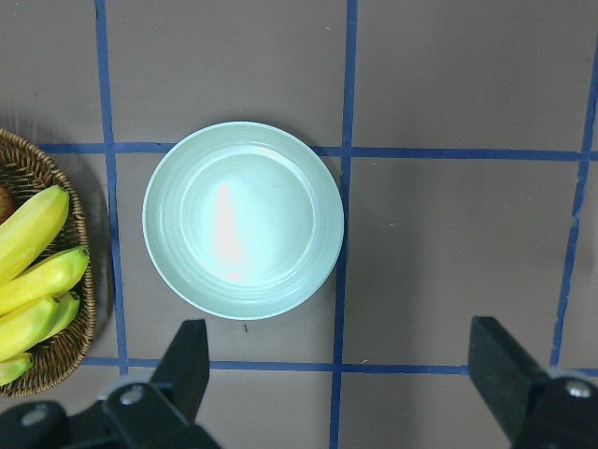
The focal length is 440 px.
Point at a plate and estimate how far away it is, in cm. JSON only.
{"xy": [244, 220], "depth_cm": 44.5}
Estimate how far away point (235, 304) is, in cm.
45.0
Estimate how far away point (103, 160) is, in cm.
44.0
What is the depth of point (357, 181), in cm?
44.2
